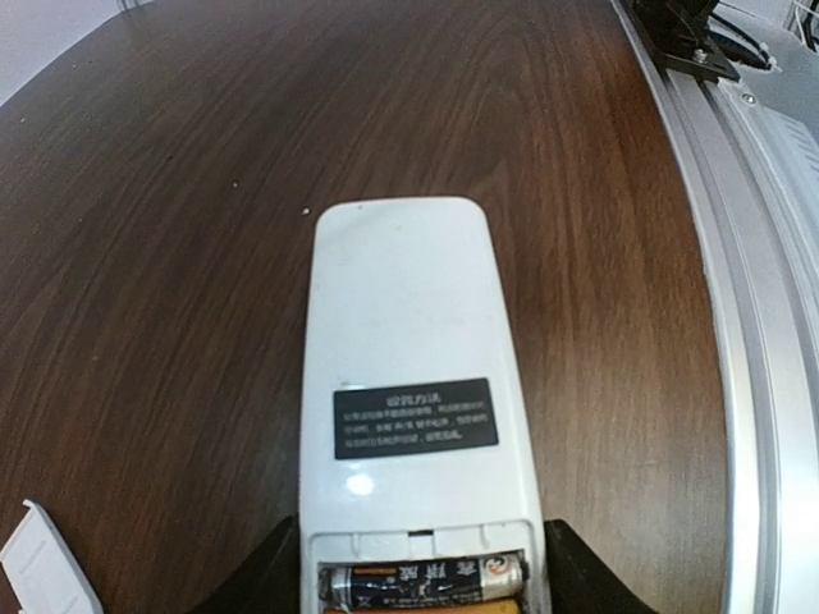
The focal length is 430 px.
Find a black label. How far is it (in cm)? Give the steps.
Position in the image: (422, 418)
Edges: (335, 426), (493, 412)
Span in pixels = √((493 − 335)² + (426 − 412)²) = 159 px
True span ≈ 3.4 cm
Distance = focal length × true span ÷ span in pixels = 430 × 3.4 ÷ 159 = 9.2 cm
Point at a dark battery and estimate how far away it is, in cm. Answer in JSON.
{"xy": [437, 582], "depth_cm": 7.3}
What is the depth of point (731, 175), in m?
0.166
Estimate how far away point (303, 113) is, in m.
0.198
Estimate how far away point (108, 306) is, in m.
0.140
